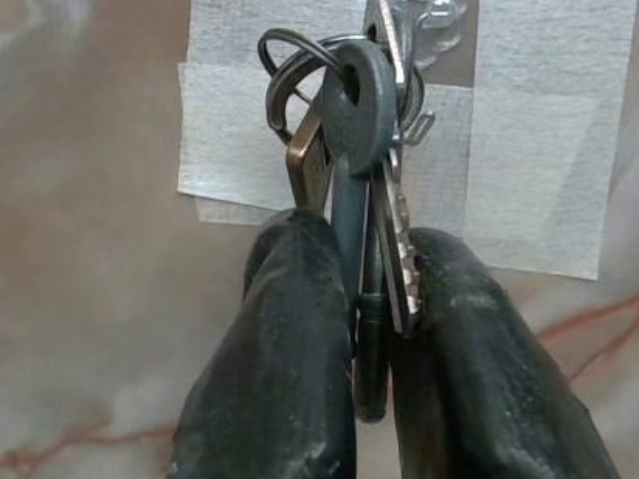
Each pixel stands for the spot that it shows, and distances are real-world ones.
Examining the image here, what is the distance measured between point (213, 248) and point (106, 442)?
56mm

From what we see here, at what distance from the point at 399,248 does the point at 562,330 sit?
7.6cm

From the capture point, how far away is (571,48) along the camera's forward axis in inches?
4.78

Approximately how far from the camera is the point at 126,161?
12.1cm

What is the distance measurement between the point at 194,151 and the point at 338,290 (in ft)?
0.191

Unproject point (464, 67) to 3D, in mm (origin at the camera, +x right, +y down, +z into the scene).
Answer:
(28, -33, 119)

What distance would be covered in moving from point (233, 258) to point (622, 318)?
94 mm

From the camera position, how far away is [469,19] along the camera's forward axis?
4.57 inches

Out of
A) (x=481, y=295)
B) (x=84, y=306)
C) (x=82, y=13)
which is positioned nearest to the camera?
(x=481, y=295)

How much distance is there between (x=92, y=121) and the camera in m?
0.117

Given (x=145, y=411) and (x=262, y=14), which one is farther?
(x=145, y=411)

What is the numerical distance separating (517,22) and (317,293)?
3.03 inches

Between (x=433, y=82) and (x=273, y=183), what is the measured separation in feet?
0.120

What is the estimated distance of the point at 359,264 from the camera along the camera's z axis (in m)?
0.102

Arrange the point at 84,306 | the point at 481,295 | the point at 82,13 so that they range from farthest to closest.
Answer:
the point at 84,306 → the point at 82,13 → the point at 481,295

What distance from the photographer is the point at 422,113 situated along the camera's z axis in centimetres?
12.0

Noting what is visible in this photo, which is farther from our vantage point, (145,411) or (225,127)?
(145,411)

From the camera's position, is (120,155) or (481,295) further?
(120,155)

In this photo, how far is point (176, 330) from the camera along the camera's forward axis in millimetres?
136

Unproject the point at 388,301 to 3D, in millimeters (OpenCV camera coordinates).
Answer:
(9, 9, 88)

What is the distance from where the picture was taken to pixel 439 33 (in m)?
0.116

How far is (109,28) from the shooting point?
0.111 meters

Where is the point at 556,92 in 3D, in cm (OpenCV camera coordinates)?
(4.7, -3.0, 12.4)
